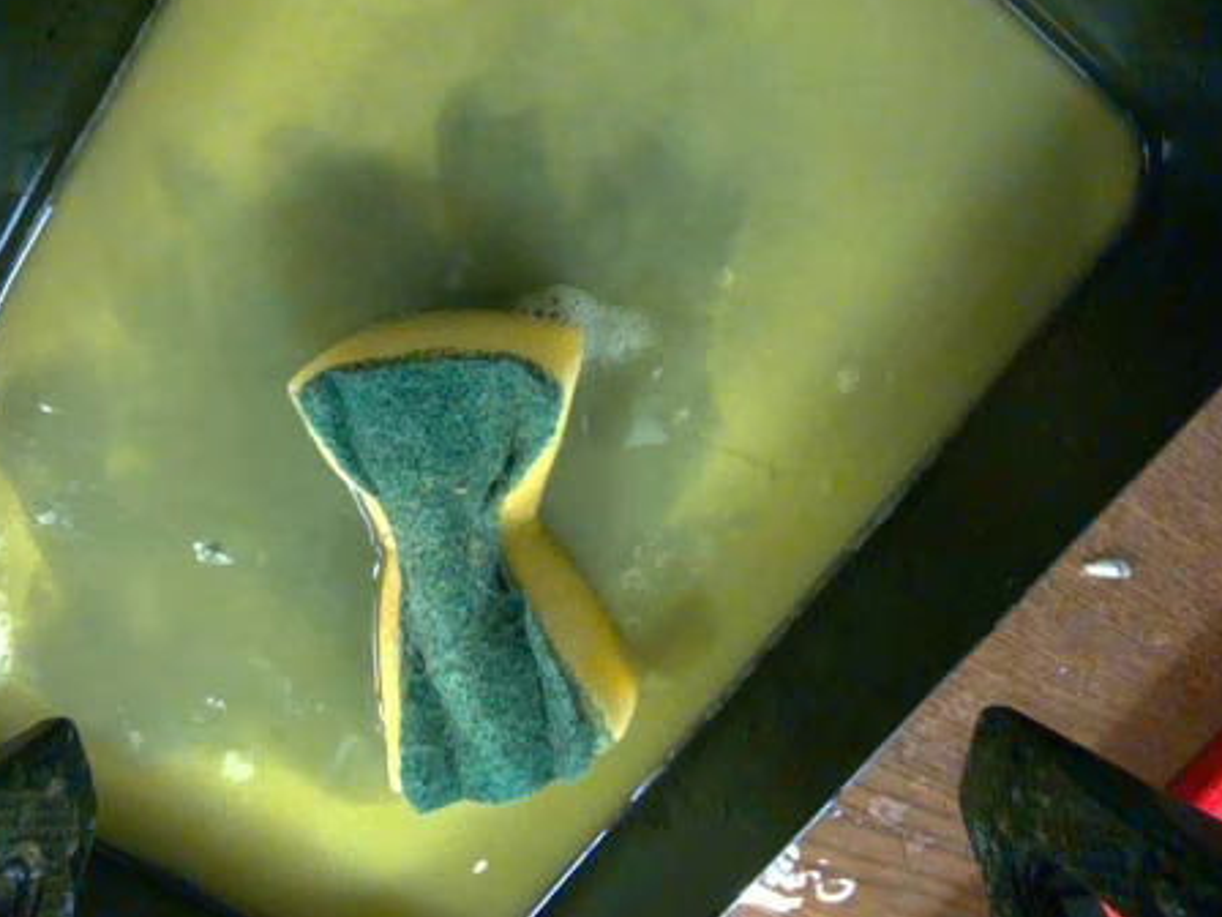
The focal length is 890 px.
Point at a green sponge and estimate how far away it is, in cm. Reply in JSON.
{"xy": [432, 402], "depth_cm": 14.7}
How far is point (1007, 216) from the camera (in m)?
0.173
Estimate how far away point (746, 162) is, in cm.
16.8
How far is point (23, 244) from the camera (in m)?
0.163
